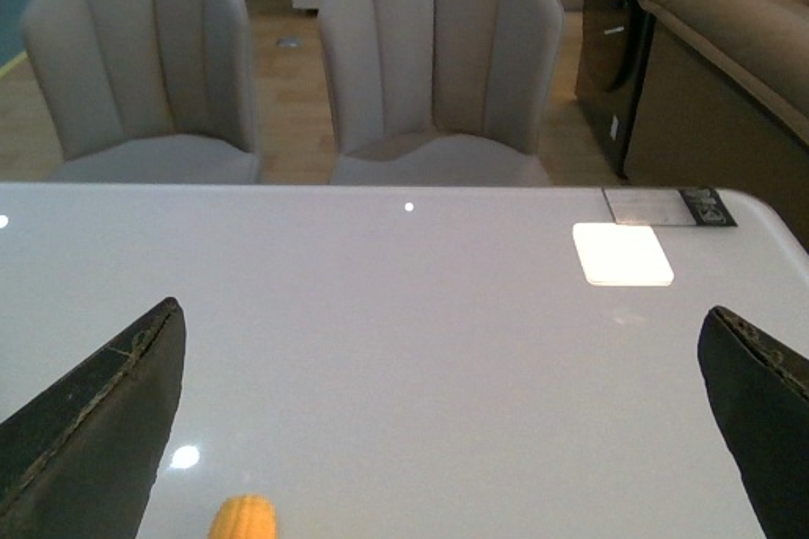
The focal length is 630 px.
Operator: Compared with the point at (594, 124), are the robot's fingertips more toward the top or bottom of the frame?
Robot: bottom
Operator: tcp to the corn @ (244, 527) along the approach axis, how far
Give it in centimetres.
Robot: around 14.1 cm
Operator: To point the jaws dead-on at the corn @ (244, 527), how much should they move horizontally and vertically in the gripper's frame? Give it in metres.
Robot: left by 0.095 m, down by 0.291 m
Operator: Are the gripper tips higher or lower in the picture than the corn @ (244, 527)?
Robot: higher
